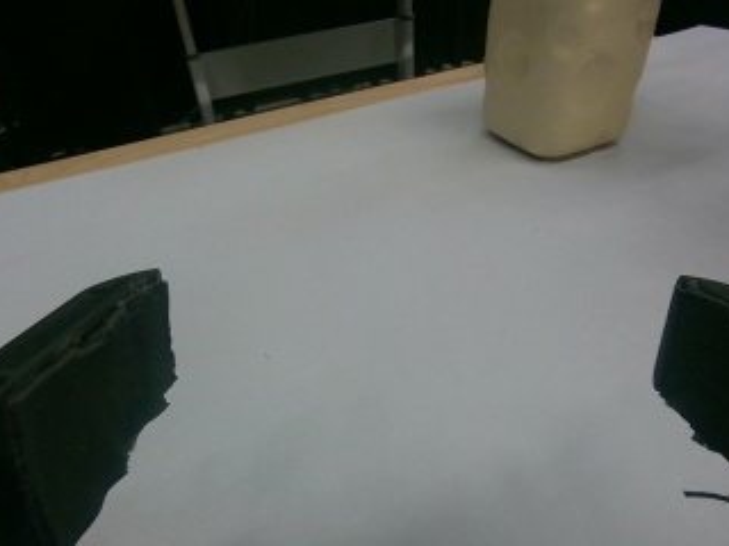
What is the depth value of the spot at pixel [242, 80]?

The camera is 168.6 centimetres from the spot at pixel [242, 80].

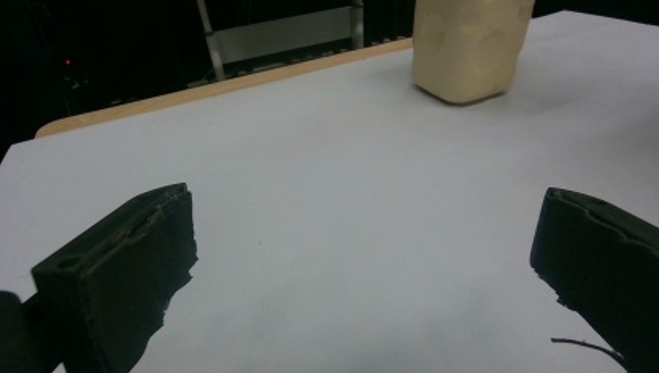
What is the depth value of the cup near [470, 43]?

The camera is 29.5 centimetres from the cup near [470, 43].

